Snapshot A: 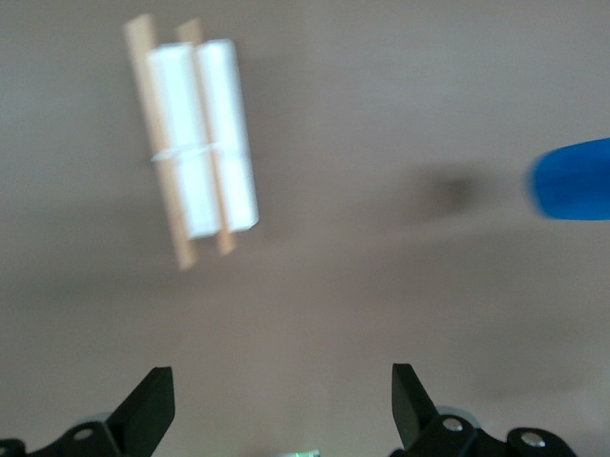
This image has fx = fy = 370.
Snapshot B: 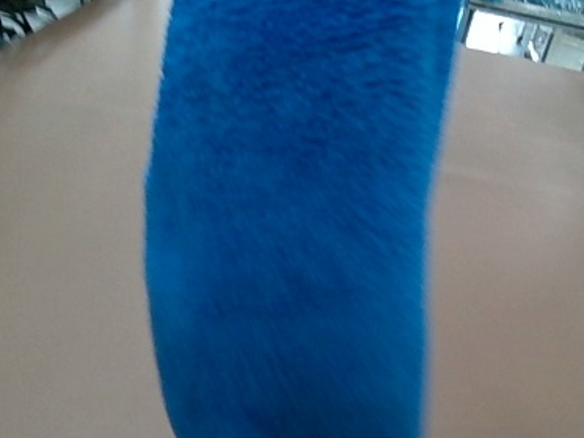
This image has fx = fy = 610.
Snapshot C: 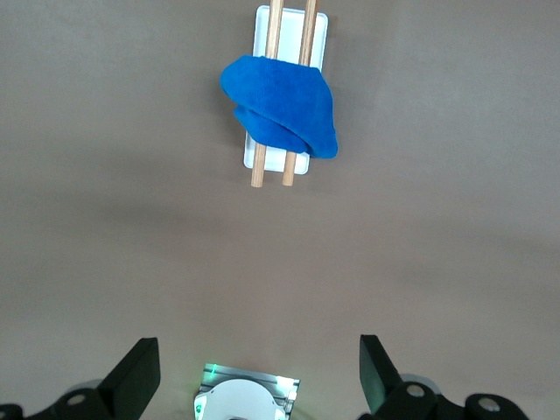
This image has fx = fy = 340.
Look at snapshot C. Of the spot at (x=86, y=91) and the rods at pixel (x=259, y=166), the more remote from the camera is the spot at (x=86, y=91).
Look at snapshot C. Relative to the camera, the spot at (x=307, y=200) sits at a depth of 57.6 centimeters.
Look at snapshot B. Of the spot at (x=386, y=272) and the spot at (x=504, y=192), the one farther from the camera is the spot at (x=504, y=192).
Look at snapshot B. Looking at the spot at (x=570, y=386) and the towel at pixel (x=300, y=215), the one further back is the spot at (x=570, y=386).
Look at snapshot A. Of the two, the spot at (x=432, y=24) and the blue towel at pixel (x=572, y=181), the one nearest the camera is the blue towel at pixel (x=572, y=181).
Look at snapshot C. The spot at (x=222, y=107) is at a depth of 53.3 centimeters.
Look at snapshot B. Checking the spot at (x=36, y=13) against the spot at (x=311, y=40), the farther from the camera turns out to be the spot at (x=36, y=13).
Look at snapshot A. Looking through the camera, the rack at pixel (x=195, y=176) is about 43.4 centimeters away.
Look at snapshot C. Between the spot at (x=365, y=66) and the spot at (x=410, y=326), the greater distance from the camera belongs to the spot at (x=410, y=326).
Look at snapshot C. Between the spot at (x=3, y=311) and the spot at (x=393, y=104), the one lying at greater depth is the spot at (x=3, y=311).
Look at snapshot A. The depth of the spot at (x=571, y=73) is 52.9 centimeters.
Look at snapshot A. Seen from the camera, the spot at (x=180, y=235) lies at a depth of 38.3 centimeters.
